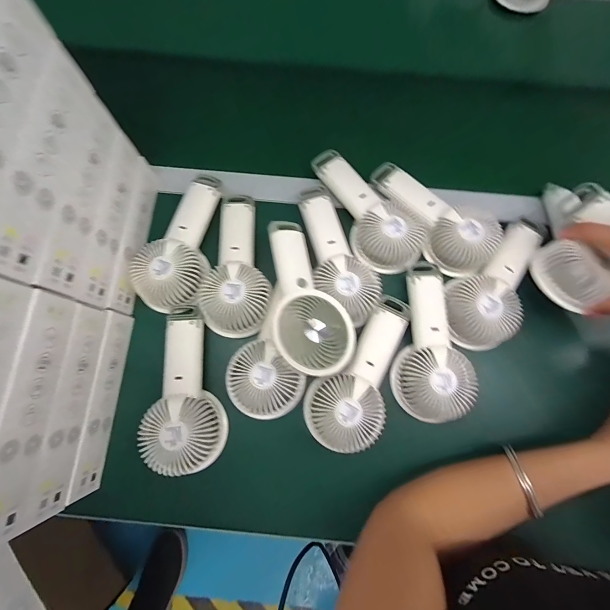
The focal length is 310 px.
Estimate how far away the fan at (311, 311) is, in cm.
33.4
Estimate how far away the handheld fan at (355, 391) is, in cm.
34.4
